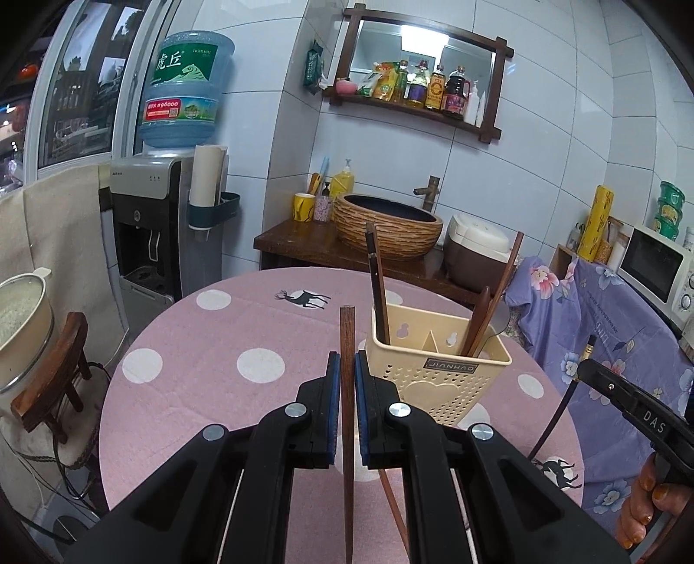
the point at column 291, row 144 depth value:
85.0 cm
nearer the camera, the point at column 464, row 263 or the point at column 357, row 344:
the point at column 357, row 344
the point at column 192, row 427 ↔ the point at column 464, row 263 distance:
73.6 cm
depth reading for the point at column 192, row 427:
24.1 cm
